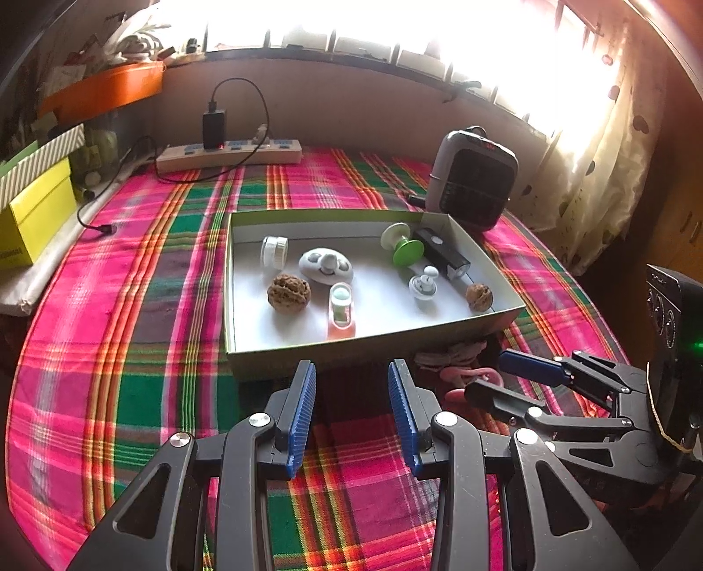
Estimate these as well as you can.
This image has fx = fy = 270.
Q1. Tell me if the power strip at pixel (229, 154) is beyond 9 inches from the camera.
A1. yes

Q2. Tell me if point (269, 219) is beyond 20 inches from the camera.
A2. no

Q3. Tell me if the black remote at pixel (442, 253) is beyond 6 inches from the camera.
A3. yes

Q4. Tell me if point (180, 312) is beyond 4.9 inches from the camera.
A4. yes

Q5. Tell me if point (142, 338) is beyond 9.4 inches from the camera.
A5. no

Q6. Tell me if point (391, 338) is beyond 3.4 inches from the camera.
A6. yes

